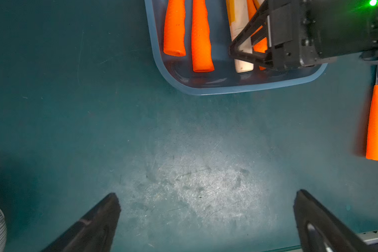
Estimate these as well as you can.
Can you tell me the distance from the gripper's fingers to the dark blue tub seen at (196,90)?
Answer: About 12.4 centimeters
